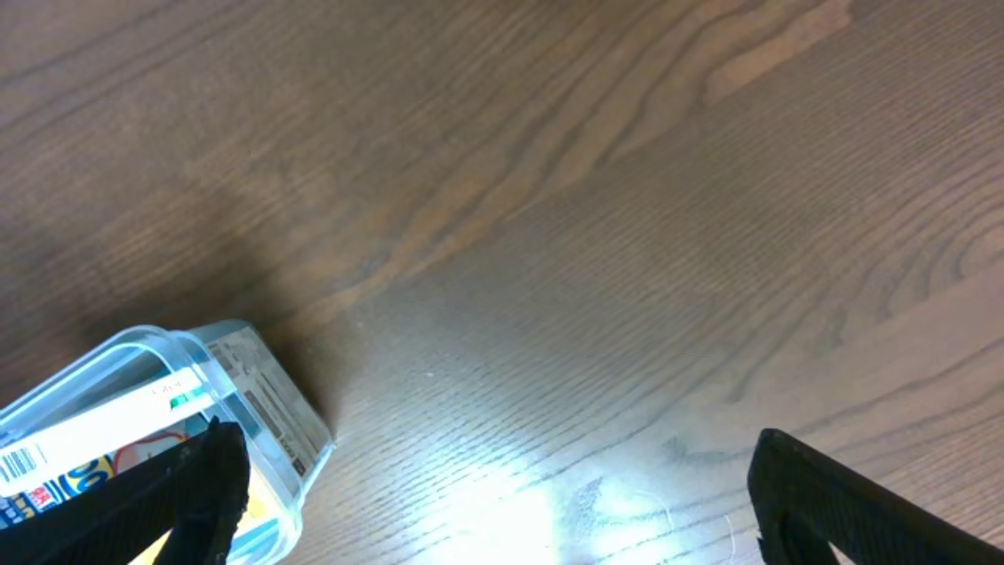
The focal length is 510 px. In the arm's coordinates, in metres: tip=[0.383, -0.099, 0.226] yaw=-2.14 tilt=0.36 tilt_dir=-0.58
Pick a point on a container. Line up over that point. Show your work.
Container: at (217, 352)
Going straight down, the gripper lands at: (497, 310)
Offset right in the image ≈ -0.153 m
Offset up in the image ≈ -0.017 m
Image right, in the arm's axes = (cos(yaw), sin(yaw)) = (cos(-2.14), sin(-2.14)) = (-0.539, -0.842)
Image up, in the arm's axes = (-sin(yaw), cos(yaw)) = (0.842, -0.539)
Move = offset right × image right + offset up × image up = -0.153 × (-0.539, -0.842) + (-0.017) × (0.842, -0.539) = (0.068, 0.138) m
New position = tip + move = (0.383, -0.099) + (0.068, 0.138) = (0.451, 0.039) m
Length of the move = √(0.068² + 0.138²) = 0.154 m
Lined up to begin with (within 0.02 m)? 0.154 ≥ 0.02, so no
